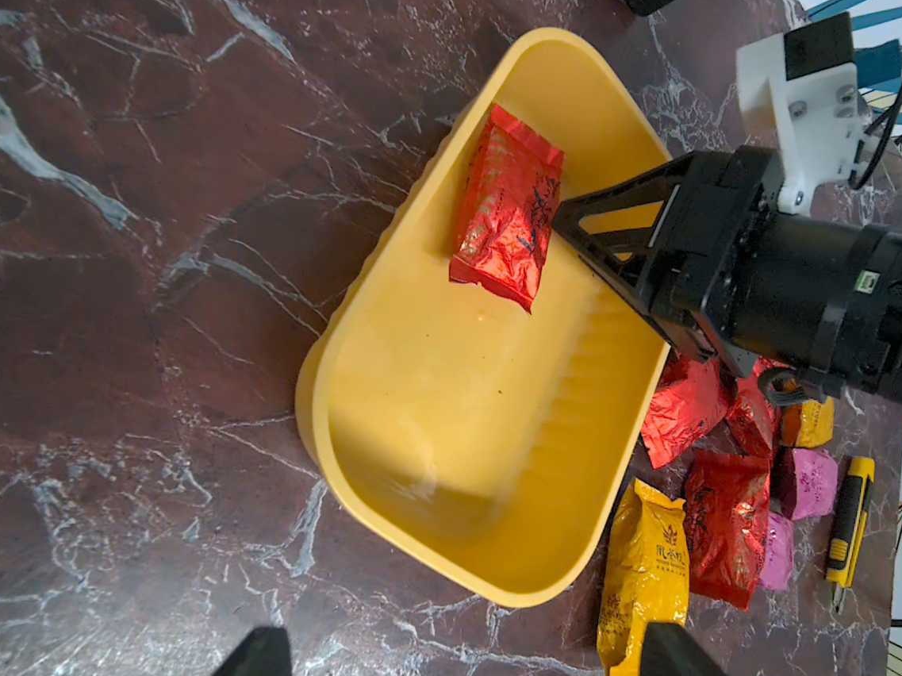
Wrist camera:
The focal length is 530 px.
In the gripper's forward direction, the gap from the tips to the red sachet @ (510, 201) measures 217 mm.
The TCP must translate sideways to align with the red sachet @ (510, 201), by 25 mm to the right.
